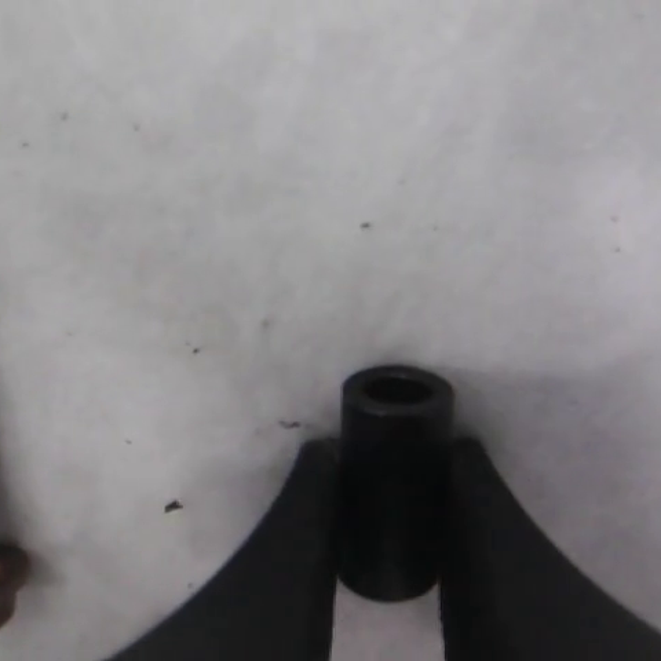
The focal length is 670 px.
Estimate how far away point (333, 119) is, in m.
0.100
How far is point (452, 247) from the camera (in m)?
0.106
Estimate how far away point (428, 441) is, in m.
0.101
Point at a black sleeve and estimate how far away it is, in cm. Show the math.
Location: (397, 482)
Edge pixels: (386, 601), (400, 365)
Size in pixels = sqrt((400 - 386)**2 + (601 - 365)**2) = 236 px
True size ~ 3.7 cm
Depth = focal length * true size / size in pixels = 670 * 3.7 / 236 = 10.5 cm
